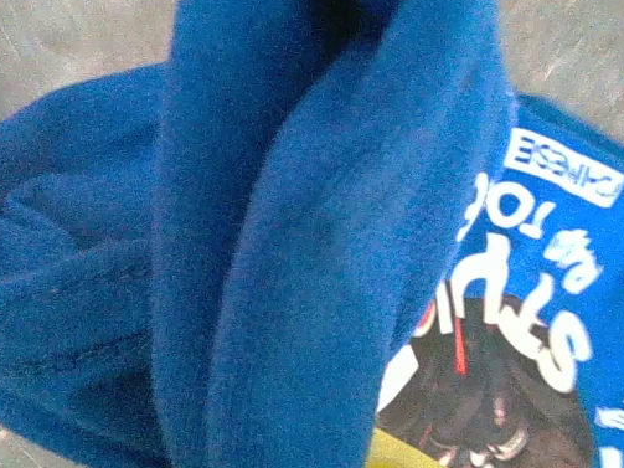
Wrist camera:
Question: Report the depth value at the spot at (6, 6).
Answer: about 0.179 metres

Question: Distance between the spot at (5, 27) and the spot at (480, 385) please
Answer: about 0.218 metres

Question: Distance of the spot at (474, 433) relative to the spot at (494, 370)?
Answer: about 0.023 metres

